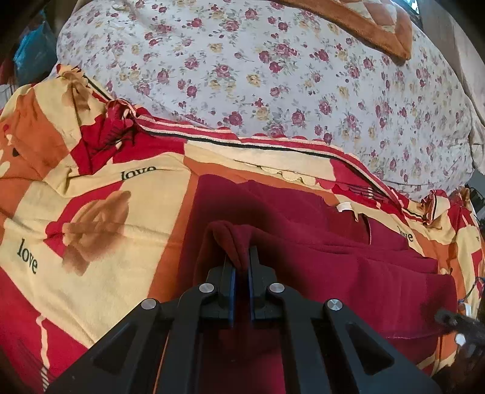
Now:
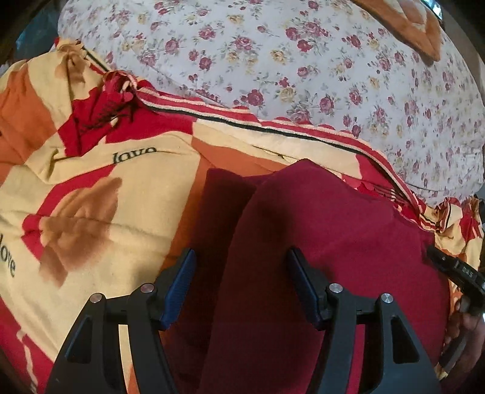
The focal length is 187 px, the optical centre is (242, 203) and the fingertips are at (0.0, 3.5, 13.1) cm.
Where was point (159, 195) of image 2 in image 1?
[160, 202]
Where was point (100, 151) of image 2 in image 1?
[109, 170]
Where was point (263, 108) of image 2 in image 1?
[243, 127]
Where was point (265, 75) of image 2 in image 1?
[242, 98]
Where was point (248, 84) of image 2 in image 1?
[229, 107]
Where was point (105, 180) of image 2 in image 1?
[116, 193]
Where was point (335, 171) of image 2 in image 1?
[309, 175]
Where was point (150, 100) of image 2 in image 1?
[147, 125]
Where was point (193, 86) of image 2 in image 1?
[183, 112]
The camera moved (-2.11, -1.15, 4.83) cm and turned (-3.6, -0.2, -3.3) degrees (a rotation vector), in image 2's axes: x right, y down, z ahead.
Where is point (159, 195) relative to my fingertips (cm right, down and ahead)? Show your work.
Same point in image 1: (160, 202)
Lens distortion: small
Corrected for the turn = (160, 202) rotated by (3.6, 0.2, 3.3) degrees = (161, 186)
Parallax in y = 186 - 195 = -9 px, too small to triangulate
Depth by eye ~ 15.2 cm
Right of the camera ~ -7.3 cm
Down from the camera ~ -0.7 cm
From the fingertips = (right, down, depth) - fingertips = (-7.3, -0.7, 15.2) - (0.0, 3.5, 13.1) = (-7.3, -4.2, 2.1) cm
Between the fingers? no
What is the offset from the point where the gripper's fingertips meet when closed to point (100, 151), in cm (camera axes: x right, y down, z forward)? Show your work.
Same point in image 1: (109, 170)
Lens distortion: too large to triangulate
Depth by eye ~ 17.5 cm
Right of the camera ~ -17.7 cm
Down from the camera ~ -6.4 cm
From the fingertips = (right, down, depth) - fingertips = (-17.7, -6.4, 17.5) - (0.0, 3.5, 13.1) = (-17.7, -9.9, 4.4) cm
Between the fingers? no
